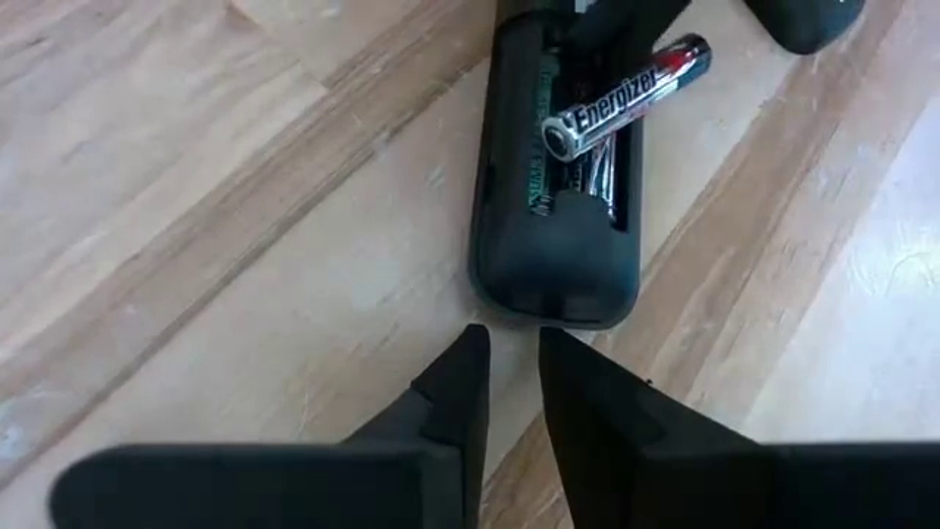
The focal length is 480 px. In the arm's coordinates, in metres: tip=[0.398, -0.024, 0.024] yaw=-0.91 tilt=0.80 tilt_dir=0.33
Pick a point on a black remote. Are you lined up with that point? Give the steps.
Black remote: pixel (557, 279)
Where the gripper would land if it went straight down: (514, 352)
Offset right in the picture ≈ 0.004 m
Offset up in the picture ≈ 0.013 m
Picture right, in the arm's axes = (cos(yaw), sin(yaw)) = (cos(-0.91), sin(-0.91)) = (0.614, -0.790)
Picture up, in the arm's axes = (-sin(yaw), cos(yaw)) = (0.790, 0.614)
Move = offset right · picture right + offset up · picture up = 0.004 · (0.614, -0.790) + 0.013 · (0.790, 0.614) = (0.013, 0.005) m
Target = tip + move = (0.398, -0.024) + (0.013, 0.005) = (0.411, -0.019) m
Length of the move = √(0.013² + 0.005²) = 0.014 m
Lined up (within 0.02 m)? 0.014 < 0.02, so yes
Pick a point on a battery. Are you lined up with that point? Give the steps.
Battery: pixel (624, 94)
Where the gripper would land if it went straight down: (514, 352)
Offset right in the picture ≈ 0.014 m
Offset up in the picture ≈ 0.052 m
Picture right, in the arm's axes = (cos(yaw), sin(yaw)) = (cos(-0.91), sin(-0.91)) = (0.614, -0.790)
Picture up, in the arm's axes = (-sin(yaw), cos(yaw)) = (0.790, 0.614)
Move = offset right · picture right + offset up · picture up = 0.014 · (0.614, -0.790) + 0.052 · (0.790, 0.614) = (0.050, 0.021) m
Target = tip + move = (0.398, -0.024) + (0.050, 0.021) = (0.448, -0.003) m
Length of the move = √(0.050² + 0.021²) = 0.054 m
Lined up (within 0.02 m)? 0.054 ≥ 0.02, so no
